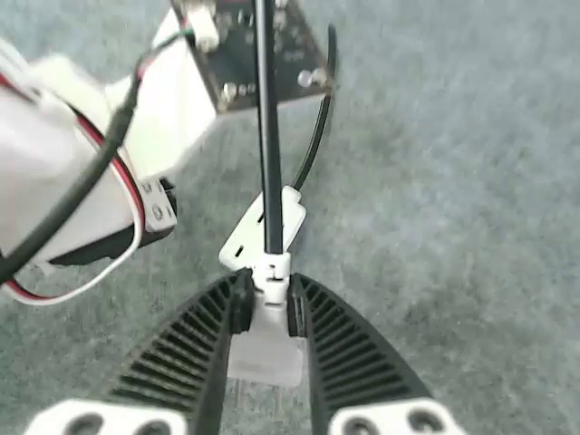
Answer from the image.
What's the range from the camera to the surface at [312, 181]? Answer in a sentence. The distance from the camera to the surface at [312, 181] is 0.25 meters.
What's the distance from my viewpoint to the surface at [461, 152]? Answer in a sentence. From the viewpoint of this photo, the surface at [461, 152] is 0.26 meters away.
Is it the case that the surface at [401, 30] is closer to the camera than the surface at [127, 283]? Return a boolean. false
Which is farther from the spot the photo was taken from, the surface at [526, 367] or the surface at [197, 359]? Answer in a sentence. Ranking the surface at [526, 367] and the surface at [197, 359] by depth, the farther comes out as the surface at [526, 367].
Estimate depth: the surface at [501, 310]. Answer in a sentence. The estimated depth of the surface at [501, 310] from the camera is 0.24 meters.
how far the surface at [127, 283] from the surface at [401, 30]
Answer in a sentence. The straight-line distance between the surface at [127, 283] and the surface at [401, 30] is 0.24 meters.
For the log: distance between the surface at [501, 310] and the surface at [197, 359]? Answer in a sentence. Measured point to point, the surface at [501, 310] and the surface at [197, 359] are 0.21 meters apart.
